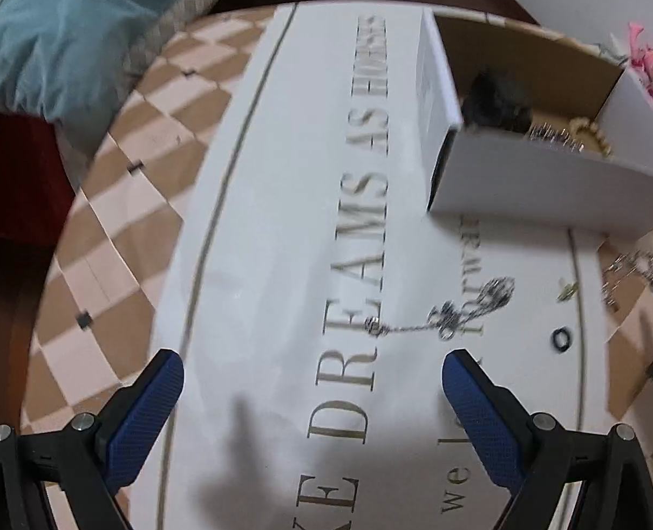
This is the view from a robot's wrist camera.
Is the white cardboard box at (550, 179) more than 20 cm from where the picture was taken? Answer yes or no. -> no
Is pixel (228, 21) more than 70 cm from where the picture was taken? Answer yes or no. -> no
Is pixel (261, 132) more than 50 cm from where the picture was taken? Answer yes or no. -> no
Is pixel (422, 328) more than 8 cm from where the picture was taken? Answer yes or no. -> yes
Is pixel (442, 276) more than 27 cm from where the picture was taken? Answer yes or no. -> no
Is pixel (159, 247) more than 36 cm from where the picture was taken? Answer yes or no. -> no
